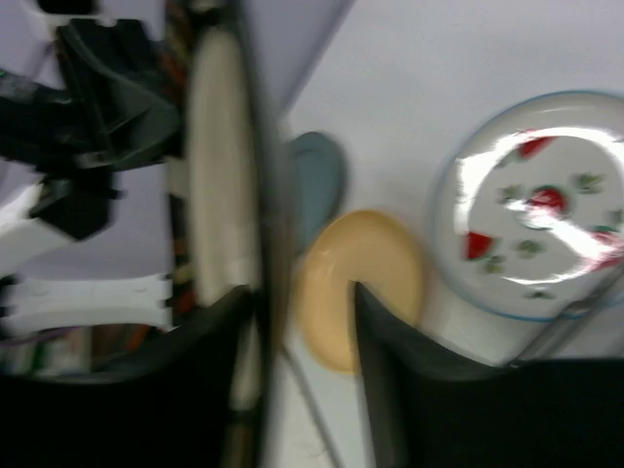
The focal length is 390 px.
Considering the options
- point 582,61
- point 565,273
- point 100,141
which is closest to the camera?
point 100,141

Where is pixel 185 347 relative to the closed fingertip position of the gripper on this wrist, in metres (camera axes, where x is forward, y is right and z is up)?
(-0.067, -0.022, -0.005)

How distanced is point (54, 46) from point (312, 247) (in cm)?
35.5

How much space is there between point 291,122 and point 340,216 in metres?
0.283

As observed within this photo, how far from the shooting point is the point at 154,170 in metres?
0.756

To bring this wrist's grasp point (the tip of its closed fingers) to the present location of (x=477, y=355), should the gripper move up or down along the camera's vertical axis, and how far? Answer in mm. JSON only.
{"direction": "down", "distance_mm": 88}

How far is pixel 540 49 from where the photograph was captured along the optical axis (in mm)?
373

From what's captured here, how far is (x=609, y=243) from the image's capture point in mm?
289

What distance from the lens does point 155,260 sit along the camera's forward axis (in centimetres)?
88.2

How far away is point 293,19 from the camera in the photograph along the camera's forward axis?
0.690m

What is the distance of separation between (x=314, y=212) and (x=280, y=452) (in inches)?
12.97

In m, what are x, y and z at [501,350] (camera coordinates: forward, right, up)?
(0.332, 0.163, -0.099)

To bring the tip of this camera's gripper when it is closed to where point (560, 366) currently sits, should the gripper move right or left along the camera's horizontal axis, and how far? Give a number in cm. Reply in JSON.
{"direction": "right", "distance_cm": 2.7}

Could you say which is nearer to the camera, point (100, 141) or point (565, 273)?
point (100, 141)

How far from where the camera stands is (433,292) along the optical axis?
1.304 feet

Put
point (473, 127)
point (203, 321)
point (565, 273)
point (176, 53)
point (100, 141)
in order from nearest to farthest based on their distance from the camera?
1. point (203, 321)
2. point (176, 53)
3. point (100, 141)
4. point (565, 273)
5. point (473, 127)

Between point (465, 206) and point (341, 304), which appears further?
point (341, 304)

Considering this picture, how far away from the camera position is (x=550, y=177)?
1.093 feet

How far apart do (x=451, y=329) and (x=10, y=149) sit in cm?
42.0

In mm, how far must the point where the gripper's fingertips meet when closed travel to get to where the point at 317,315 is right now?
371

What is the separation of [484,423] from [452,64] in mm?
494

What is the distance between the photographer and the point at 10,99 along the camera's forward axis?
0.969 feet

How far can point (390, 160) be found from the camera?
48.9 centimetres

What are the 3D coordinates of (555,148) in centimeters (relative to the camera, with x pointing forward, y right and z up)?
(33.5, 21.2, 7.7)

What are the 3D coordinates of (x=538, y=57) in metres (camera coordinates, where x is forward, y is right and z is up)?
(0.372, 0.220, 0.176)

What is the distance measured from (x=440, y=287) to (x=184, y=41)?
1.045ft

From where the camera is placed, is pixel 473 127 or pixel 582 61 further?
pixel 473 127
